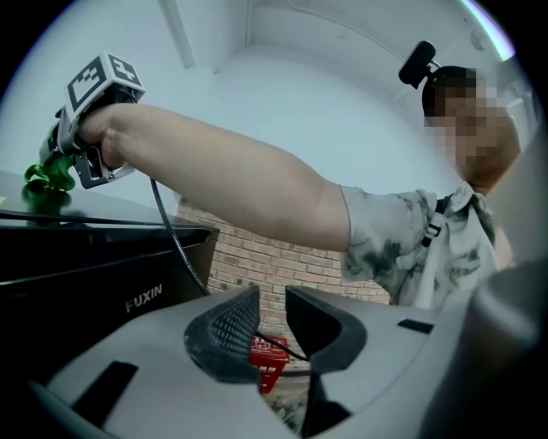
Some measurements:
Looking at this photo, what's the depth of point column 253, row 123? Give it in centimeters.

64.9 cm

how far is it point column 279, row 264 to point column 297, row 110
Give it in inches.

39.8 in

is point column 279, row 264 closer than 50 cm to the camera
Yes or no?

no

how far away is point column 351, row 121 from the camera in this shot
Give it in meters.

0.736 m

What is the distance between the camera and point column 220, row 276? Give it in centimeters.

73.7 cm

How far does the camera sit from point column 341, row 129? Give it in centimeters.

71.9 cm

